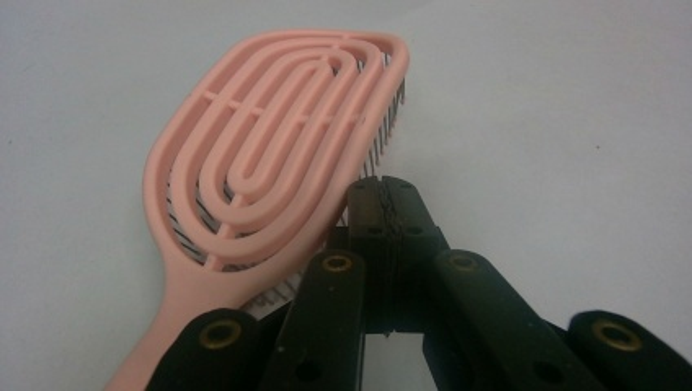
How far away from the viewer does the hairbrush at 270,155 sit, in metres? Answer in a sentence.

From where the picture was taken, the hairbrush at 270,155 is about 0.100 metres away.

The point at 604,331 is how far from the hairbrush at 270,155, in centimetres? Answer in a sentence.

Measured in 3D, the distance from the hairbrush at 270,155 to the point at 604,331 is 8.4 centimetres.

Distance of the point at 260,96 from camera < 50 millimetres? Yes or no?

No

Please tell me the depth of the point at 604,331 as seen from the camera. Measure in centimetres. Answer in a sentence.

Looking through the camera, the point at 604,331 is about 5.5 centimetres away.

